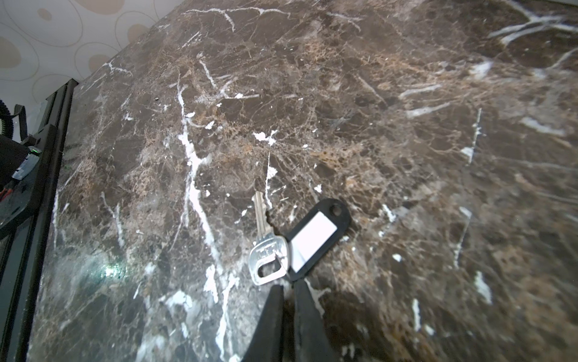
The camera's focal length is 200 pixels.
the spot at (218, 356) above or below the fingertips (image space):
below
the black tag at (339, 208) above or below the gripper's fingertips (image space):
above
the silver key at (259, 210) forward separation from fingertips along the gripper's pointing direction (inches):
2
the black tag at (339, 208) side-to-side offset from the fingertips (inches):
right 1
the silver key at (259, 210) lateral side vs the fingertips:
left
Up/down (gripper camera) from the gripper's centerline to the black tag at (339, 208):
up
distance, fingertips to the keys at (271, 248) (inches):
1
